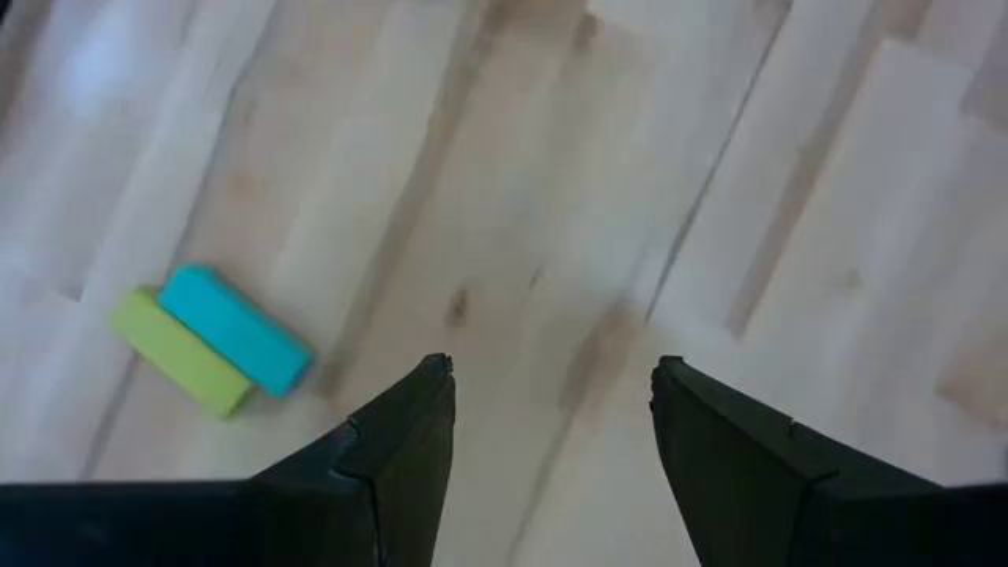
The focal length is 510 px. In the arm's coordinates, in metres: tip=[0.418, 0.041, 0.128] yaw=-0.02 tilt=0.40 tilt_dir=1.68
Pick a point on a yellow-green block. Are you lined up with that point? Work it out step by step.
Yellow-green block: pixel (155, 333)
Spot straight below the gripper: (546, 343)
Offset right in the image ≈ -0.186 m
Offset up in the image ≈ 0.005 m
Image right, in the arm's axes = (cos(yaw), sin(yaw)) = (cos(-0.02), sin(-0.02)) = (1.000, -0.020)
Image up, in the arm's axes = (-sin(yaw), cos(yaw)) = (0.020, 1.000)
Move = offset right · image right + offset up · image up = -0.186 · (1.000, -0.020) + 0.005 · (0.020, 1.000) = (-0.186, 0.009) m
Goal = tip + move = (0.418, 0.041) + (-0.186, 0.009) = (0.232, 0.050) m
Distance to move = √((-0.186)² + 0.009²) = 0.186 m
Lined up (within 0.02 m)? 0.186 ≥ 0.02, so no
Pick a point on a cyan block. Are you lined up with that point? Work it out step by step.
Cyan block: pixel (260, 347)
Spot straight below the gripper: (546, 343)
Offset right in the image ≈ -0.133 m
Offset up in the image ≈ -0.002 m
Image right, in the arm's axes = (cos(yaw), sin(yaw)) = (cos(-0.02), sin(-0.02)) = (1.000, -0.020)
Image up, in the arm's axes = (-sin(yaw), cos(yaw)) = (0.020, 1.000)
Move = offset right · image right + offset up · image up = -0.133 · (1.000, -0.020) + (-0.002) · (0.020, 1.000) = (-0.133, 0.001) m
Goal = tip + move = (0.418, 0.041) + (-0.133, 0.001) = (0.285, 0.042) m
Distance to move = √((-0.133)² + 0.001²) = 0.133 m
Lined up (within 0.02 m)? 0.133 ≥ 0.02, so no
